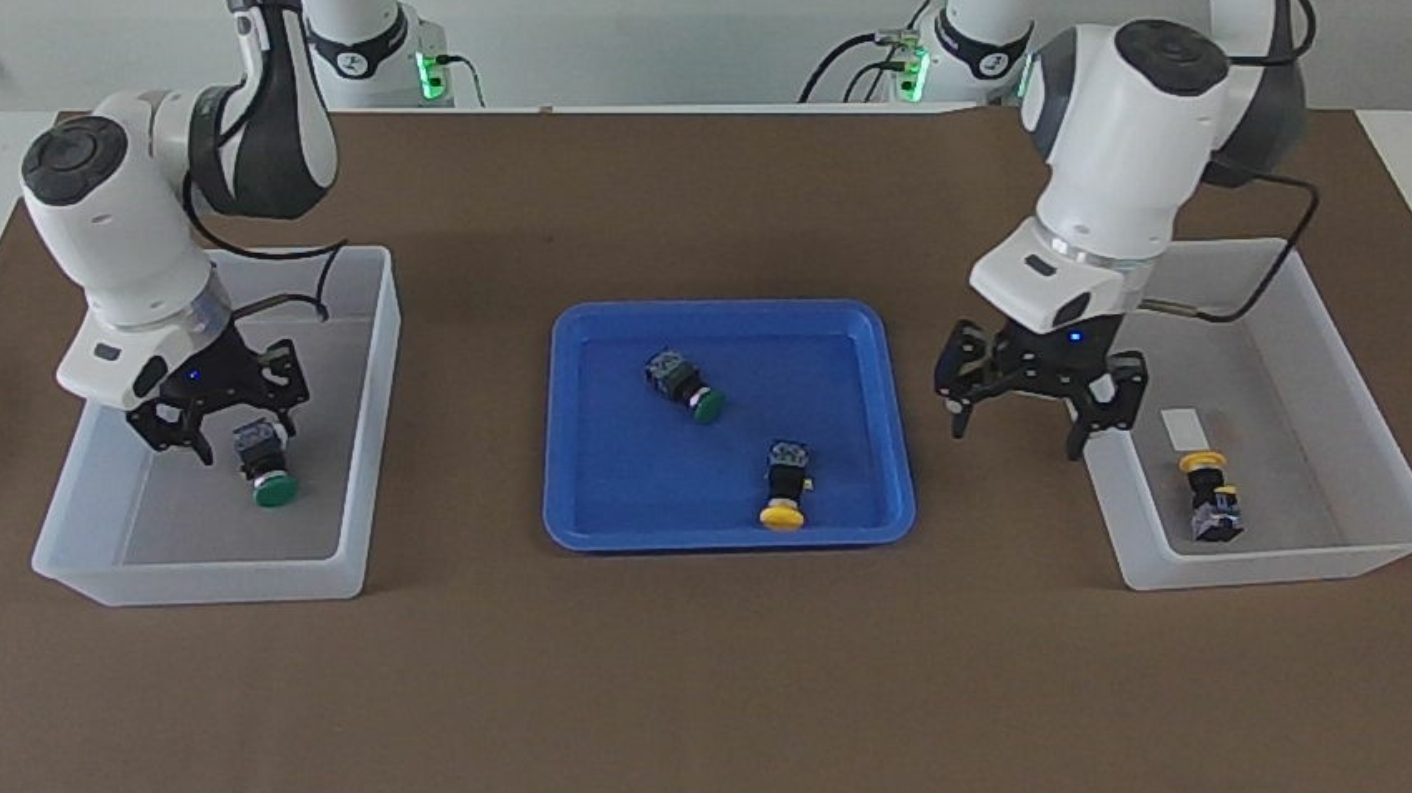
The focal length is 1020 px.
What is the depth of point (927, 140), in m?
1.229
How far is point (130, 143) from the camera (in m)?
0.680
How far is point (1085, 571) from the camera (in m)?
0.910
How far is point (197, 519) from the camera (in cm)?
92.4
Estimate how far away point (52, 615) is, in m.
0.868
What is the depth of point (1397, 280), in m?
1.118
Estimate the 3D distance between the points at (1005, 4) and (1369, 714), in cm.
82.9
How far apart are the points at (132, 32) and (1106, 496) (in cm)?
183.3
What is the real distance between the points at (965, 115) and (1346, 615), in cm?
74.7
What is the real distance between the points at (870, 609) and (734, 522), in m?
0.140
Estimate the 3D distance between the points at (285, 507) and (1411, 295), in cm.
117.8
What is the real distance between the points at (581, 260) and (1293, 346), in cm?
72.6
